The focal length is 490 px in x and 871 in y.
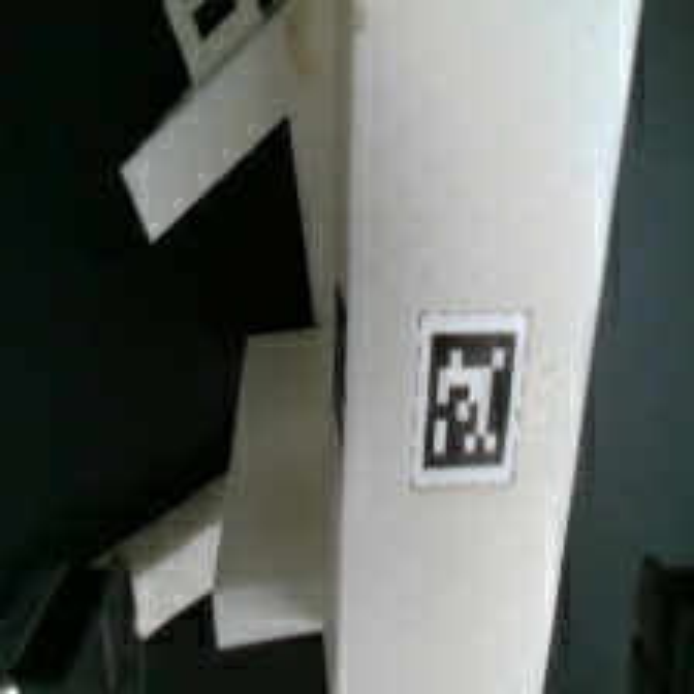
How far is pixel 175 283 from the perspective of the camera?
0.832ft

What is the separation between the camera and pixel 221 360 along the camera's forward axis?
26.6 cm

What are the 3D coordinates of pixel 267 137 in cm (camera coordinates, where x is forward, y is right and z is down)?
(24.6, -4.2, -5.8)

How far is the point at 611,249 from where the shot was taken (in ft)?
0.958

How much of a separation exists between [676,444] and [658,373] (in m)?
0.039

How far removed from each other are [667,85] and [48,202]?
329mm

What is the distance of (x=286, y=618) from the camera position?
5.85 inches

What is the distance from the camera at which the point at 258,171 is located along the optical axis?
0.816 feet

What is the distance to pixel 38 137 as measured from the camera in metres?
0.230

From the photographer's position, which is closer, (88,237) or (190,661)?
(88,237)

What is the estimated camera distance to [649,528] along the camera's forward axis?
0.343 metres

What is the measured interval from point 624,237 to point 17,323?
33.3cm

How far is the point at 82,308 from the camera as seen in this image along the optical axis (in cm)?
24.9

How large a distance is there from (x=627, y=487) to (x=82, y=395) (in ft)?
1.110

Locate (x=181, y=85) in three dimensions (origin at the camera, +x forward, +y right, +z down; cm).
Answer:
(23.5, -8.2, -6.9)

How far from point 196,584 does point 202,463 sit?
3.7 cm

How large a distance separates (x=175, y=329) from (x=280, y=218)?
6.5cm

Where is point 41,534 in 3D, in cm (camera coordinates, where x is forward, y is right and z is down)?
(26.9, -17.0, 5.9)

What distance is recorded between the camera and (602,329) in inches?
11.91
